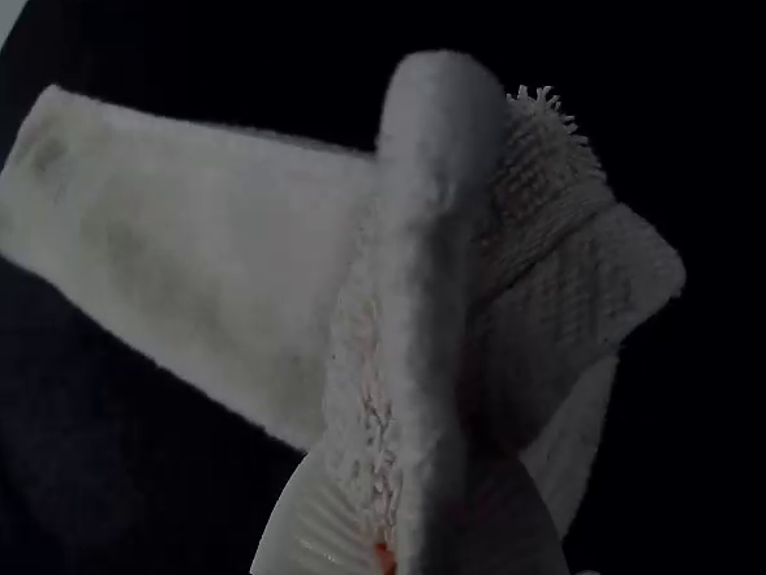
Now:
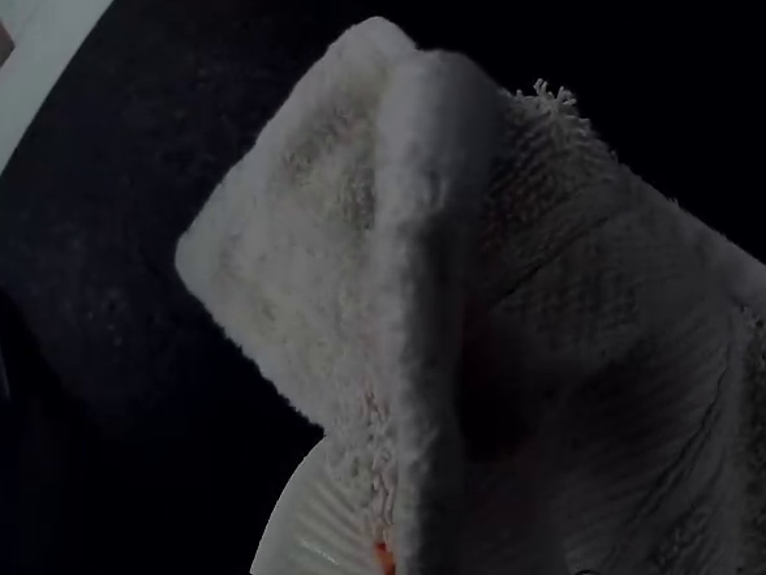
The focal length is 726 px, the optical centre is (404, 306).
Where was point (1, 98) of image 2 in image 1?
out of view
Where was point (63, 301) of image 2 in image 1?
out of view
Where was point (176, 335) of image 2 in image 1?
[9, 303]
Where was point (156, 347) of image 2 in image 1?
[1, 315]
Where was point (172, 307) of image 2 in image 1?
[6, 289]
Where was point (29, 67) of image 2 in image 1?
out of view
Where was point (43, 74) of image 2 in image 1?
out of view
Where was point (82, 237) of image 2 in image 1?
out of view
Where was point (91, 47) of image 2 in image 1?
out of view
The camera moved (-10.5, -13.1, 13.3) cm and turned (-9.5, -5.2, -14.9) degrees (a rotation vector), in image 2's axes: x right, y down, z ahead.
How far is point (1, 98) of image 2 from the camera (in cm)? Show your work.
Same point in image 1: out of view, so can't triangulate
Estimated depth ~ 45.3 cm
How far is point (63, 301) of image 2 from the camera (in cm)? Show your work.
Same point in image 1: out of view, so can't triangulate
Estimated depth ~ 29.7 cm
